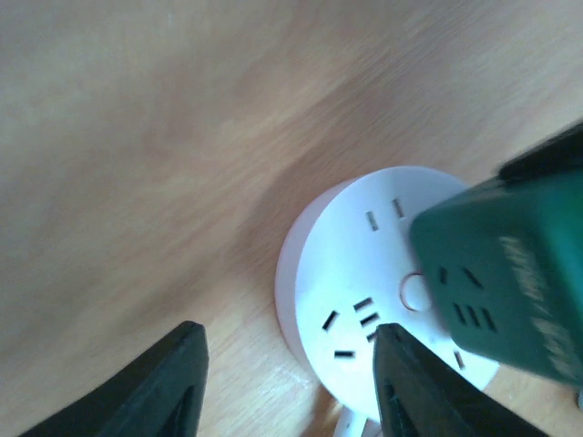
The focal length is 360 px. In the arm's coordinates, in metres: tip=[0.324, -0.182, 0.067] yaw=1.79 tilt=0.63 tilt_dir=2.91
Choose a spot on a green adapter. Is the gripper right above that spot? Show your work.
Green adapter: pixel (498, 248)
Spot straight below the gripper: (251, 310)
Gap right in the image ≈ 0.054 m
Gap up in the image ≈ 0.026 m
Image right, in the arm's axes = (cos(yaw), sin(yaw)) = (cos(1.79), sin(1.79)) = (-0.217, 0.976)
Image up, in the arm's axes = (-sin(yaw), cos(yaw)) = (-0.976, -0.217)
Move = gap right * image right + gap up * image up = 0.054 * (-0.217, 0.976) + 0.026 * (-0.976, -0.217) = (-0.037, 0.047) m
New position = tip + move = (0.324, -0.182) + (-0.037, 0.047) = (0.287, -0.135) m
Distance to move = sqrt((-0.037)^2 + 0.047^2) = 0.060 m
Lined up (within 0.02 m)? 0.060 >= 0.02, so no
